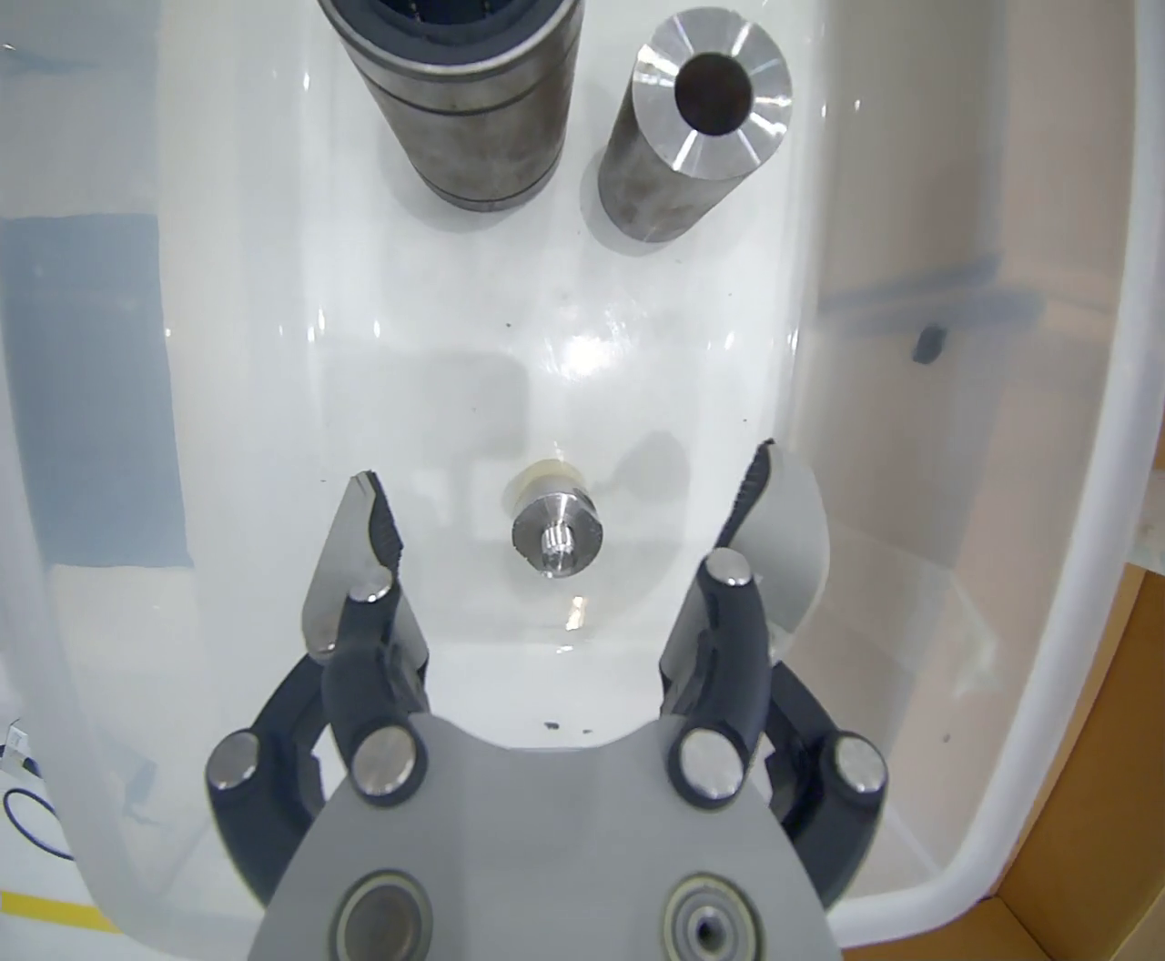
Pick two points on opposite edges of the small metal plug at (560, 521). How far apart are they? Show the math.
True size ≈ 2.4 cm
Edge pixels: (523, 555), (588, 497)
Size in pixels = sqrt((588 - 523)^2 + (555 - 497)^2) = 87 px
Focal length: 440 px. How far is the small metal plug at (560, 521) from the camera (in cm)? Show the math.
Depth = focal length * true size / size in pixels = 440 * 2.4 / 87 = 12.1 cm
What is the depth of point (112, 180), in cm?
12.9
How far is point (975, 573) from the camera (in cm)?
9.3
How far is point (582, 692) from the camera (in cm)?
18.5
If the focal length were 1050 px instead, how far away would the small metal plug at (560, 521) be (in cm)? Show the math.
Depth = focal length * true size / size in pixels = 1050 * 2.4 / 87 = 29.0 cm
